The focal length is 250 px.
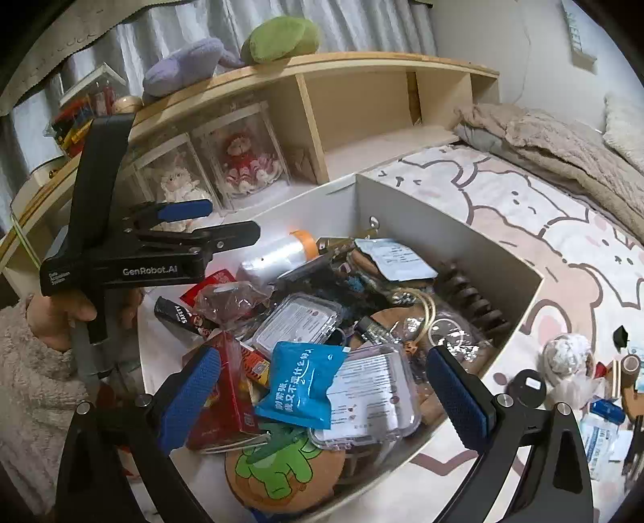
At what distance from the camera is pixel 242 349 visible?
0.215 meters

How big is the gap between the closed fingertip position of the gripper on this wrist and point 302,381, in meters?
0.047

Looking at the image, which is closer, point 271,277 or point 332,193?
point 271,277

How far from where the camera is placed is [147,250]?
114 mm

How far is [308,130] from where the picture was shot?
422 millimetres

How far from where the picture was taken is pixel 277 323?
0.788 ft

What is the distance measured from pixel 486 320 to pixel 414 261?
10.0 cm

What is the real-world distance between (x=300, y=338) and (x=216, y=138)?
471 millimetres

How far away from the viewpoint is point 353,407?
5.95 inches

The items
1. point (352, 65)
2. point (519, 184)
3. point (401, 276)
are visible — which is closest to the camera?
point (401, 276)

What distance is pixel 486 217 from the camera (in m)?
0.398

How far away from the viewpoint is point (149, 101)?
0.243m

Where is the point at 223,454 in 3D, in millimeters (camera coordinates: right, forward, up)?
(-85, 158, -150)

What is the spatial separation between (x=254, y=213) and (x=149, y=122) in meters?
0.284

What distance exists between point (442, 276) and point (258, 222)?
0.670 feet

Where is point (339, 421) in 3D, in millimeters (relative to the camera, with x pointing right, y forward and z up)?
(10, 145, -95)

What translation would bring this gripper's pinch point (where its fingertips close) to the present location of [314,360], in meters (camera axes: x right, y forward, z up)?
(-0.008, 0.039, -0.022)

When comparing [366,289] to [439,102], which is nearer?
[366,289]

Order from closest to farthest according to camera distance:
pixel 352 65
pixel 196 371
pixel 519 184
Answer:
pixel 196 371
pixel 352 65
pixel 519 184

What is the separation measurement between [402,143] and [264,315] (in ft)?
2.219

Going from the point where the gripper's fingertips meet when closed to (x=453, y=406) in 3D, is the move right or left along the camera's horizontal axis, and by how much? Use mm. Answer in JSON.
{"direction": "right", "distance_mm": 49}

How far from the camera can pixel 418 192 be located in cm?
47.6

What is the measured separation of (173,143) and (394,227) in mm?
415

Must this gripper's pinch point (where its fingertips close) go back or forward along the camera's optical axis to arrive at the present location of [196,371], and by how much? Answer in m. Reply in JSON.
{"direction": "back", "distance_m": 0.044}

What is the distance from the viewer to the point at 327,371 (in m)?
0.159

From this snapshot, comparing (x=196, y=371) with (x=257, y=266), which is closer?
(x=196, y=371)

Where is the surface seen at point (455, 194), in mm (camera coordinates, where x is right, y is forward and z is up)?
(281, 456, 175)
